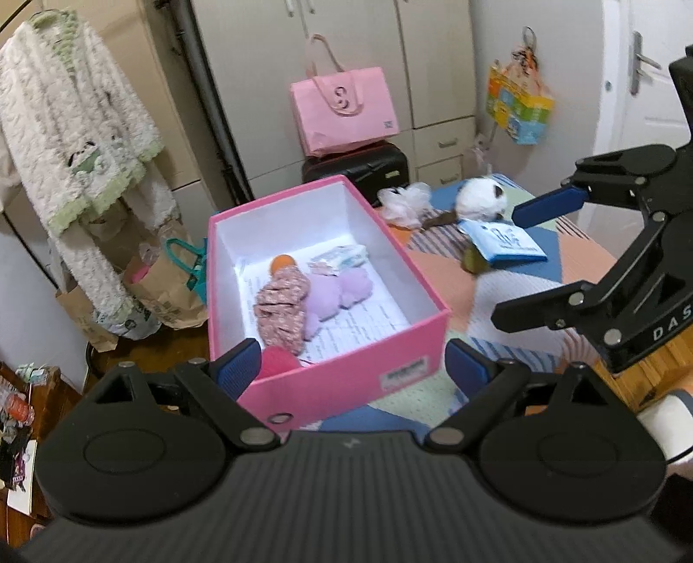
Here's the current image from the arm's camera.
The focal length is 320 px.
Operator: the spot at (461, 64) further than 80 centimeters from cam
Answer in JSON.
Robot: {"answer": true}
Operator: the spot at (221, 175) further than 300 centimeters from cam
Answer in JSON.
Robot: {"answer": false}
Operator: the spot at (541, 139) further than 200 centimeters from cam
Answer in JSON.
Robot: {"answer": false}
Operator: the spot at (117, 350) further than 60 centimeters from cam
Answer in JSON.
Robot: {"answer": true}
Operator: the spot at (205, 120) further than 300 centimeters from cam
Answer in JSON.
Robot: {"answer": false}
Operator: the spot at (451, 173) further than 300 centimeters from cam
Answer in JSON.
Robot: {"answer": false}
